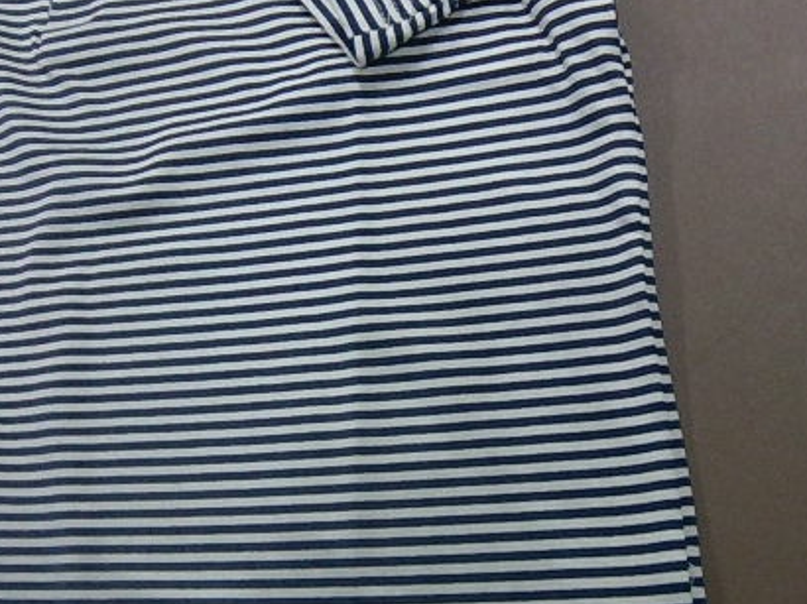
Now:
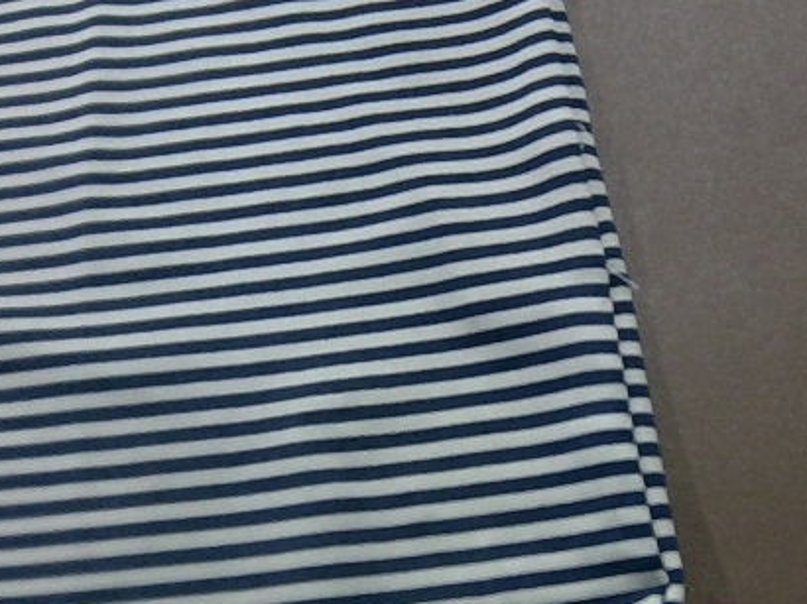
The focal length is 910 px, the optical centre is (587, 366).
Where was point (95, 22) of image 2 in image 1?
[355, 430]
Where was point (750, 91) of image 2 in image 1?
out of view
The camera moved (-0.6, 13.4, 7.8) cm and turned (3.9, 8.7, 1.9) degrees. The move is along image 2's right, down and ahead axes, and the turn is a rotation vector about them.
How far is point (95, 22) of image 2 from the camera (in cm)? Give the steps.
Match in image 1: (355, 430)
Lens distortion: small
Corrected for the turn = (355, 430) rotated by (-3.9, -8.7, -1.9) degrees = (202, 508)
Shift in y = 508 - 22 = 486 px
Pixels from centre = 508 - 366 = 142 px
Depth = (focal length * move down - pixels from centre * move ahead) / shift = (910 * 13.4 - 142 * 7.8) / 486 = (12194 - 1107.6) / 486 = 11086.4 / 486 = 22.8 cm
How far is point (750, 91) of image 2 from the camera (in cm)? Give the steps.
Match in image 1: out of view, so can't triangulate
Depth: about 21.0 cm
